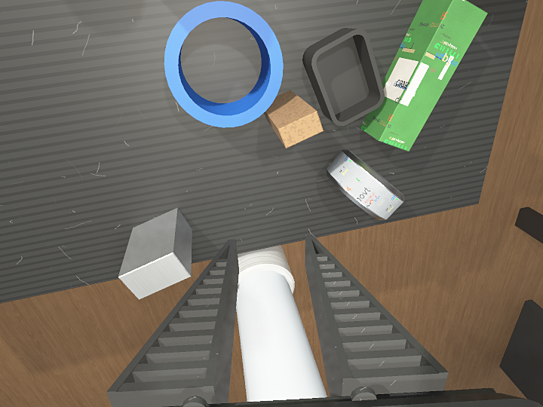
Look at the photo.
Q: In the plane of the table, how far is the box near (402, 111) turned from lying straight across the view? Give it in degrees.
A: 69
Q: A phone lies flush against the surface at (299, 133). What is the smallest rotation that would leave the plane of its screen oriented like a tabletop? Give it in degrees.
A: 0
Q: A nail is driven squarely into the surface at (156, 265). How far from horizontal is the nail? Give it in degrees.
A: 88
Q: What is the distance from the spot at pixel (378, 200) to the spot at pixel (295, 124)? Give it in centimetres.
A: 11.9
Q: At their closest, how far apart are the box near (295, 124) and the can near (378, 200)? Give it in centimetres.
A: 5.9
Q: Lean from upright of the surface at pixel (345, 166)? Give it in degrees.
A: 16
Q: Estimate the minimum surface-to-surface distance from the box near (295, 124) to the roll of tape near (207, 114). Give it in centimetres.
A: 0.5
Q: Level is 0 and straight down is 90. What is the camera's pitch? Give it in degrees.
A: 59
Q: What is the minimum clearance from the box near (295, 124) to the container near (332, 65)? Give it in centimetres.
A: 2.2
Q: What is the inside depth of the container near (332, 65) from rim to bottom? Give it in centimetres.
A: 2.6
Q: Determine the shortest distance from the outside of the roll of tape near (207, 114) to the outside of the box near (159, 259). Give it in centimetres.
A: 11.5
